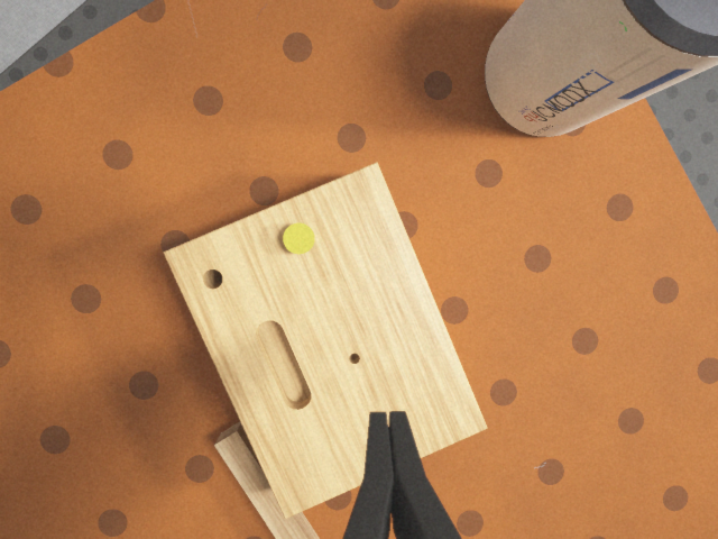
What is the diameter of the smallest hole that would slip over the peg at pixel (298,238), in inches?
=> 0.5
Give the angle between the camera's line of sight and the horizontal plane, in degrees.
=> 85
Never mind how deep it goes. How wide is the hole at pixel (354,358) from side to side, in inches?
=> 0.2
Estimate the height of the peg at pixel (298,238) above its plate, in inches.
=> 0.3
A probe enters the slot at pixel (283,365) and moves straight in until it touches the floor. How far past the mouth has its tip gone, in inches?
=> 0.4
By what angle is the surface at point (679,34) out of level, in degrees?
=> 45
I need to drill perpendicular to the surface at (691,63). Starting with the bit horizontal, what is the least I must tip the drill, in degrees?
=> 0
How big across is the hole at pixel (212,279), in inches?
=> 0.3
